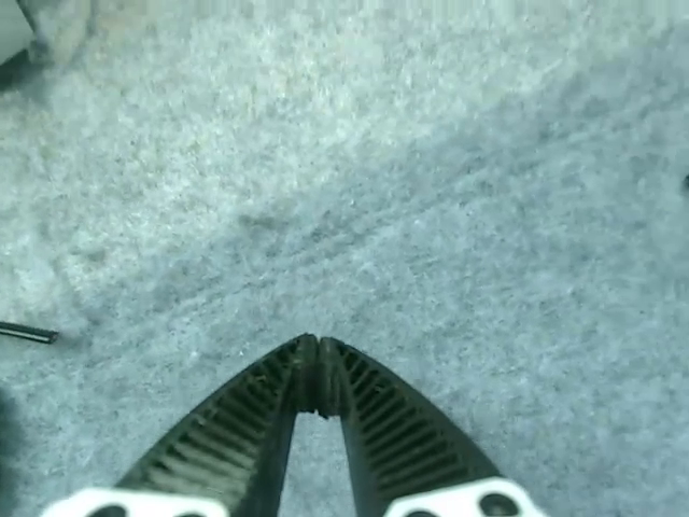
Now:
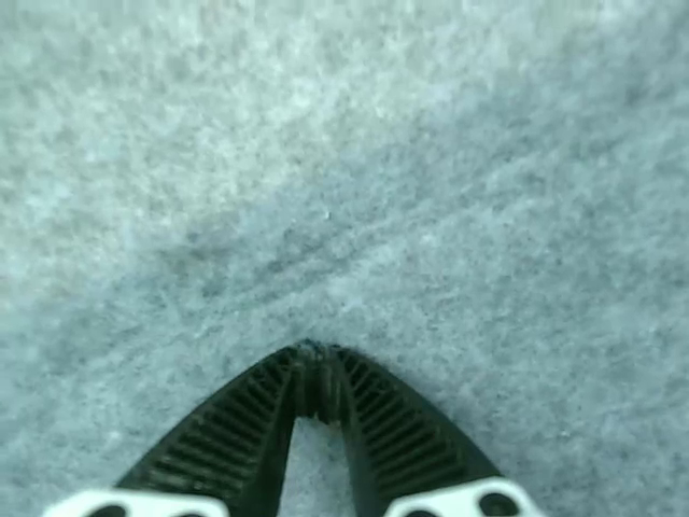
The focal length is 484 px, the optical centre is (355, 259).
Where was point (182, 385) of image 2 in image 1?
[245, 320]
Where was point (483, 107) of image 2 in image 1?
[452, 140]
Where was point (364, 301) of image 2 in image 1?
[374, 263]
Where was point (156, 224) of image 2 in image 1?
[244, 204]
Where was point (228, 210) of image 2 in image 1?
[290, 197]
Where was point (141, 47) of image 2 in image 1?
[248, 99]
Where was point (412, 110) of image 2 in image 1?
[409, 140]
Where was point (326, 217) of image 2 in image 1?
[352, 204]
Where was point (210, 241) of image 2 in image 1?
[276, 217]
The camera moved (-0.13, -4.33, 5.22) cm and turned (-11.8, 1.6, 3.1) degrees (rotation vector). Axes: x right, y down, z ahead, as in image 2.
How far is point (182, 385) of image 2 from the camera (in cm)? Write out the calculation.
Match in image 1: (245, 320)
Lens distortion: small
Without the rotation = (245, 320) rotated by (11.8, -1.6, -3.1) degrees = (232, 226)
Shift in y = 226 - 385 = -159 px
Pixels from centre = 226 - 259 = -33 px
Depth = (focal length × move down - pixels from centre × move ahead) / shift = (484 × (-4.33) - (-33) × 5.22) / (-159) = (-2095.72 - (-172.26)) / (-159) = -1923.46 / (-159) = 12.1 cm
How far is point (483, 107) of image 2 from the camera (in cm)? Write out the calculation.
Match in image 1: (452, 140)
Lens distortion: small
Without the rotation = (452, 140) rotated by (11.8, -1.6, -3.1) degrees = (435, 23)
Shift in y = 23 - 107 = -84 px
Pixels from centre = 23 - 259 = -236 px
Depth = (focal length × move down - pixels from centre × move ahead) / shift = (484 × (-4.33) - (-236) × 5.22) / (-84) = (-2095.72 - (-1231.92)) / (-84) = -863.8 / (-84) = 10.3 cm
